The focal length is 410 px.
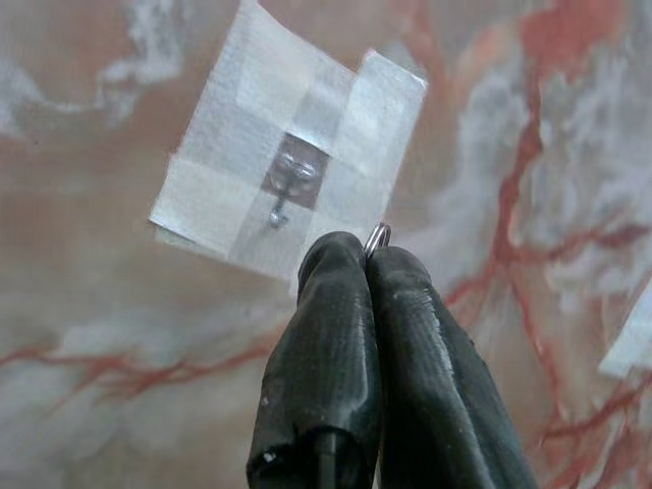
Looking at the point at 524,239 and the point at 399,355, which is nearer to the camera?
the point at 399,355

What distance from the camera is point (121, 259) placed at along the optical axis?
0.165 m

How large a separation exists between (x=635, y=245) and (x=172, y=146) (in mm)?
276

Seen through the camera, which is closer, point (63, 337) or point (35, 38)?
point (35, 38)

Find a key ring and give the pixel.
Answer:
(376, 237)

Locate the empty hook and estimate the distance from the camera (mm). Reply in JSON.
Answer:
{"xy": [286, 187], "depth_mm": 179}

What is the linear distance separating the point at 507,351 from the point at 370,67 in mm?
188

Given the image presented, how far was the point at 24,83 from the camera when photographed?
13.7 cm

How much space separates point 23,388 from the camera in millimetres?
169

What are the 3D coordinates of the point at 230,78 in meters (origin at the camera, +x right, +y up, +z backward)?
(-0.036, 0.060, -0.158)

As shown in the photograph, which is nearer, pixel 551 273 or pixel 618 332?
pixel 551 273

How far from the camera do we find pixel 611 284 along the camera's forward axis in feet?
0.852

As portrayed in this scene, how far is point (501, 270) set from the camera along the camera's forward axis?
9.11 inches

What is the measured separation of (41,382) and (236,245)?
9.9cm

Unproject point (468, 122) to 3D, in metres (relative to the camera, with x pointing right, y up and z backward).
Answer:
(0.071, 0.055, -0.200)

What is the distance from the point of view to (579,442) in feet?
0.971

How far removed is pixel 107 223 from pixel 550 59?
22.1cm

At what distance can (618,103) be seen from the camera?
0.226 meters

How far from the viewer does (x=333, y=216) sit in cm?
19.1
